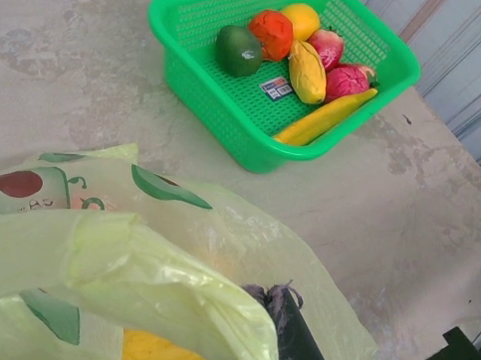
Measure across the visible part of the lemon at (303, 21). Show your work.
Real size ≈ 5.3 cm
Edges: (295, 4), (310, 35)
Size in the image = √((310 − 295)² + (35 − 4)²) = 34 px
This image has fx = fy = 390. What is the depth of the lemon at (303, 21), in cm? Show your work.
Depth = focal length × real size / size in the image = 390 × 5.3 / 34 = 60.8 cm
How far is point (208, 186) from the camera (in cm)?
32.2
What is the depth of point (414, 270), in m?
0.501
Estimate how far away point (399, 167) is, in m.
0.603
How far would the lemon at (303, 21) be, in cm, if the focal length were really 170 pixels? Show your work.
Depth = focal length × real size / size in the image = 170 × 5.3 / 34 = 26.5 cm
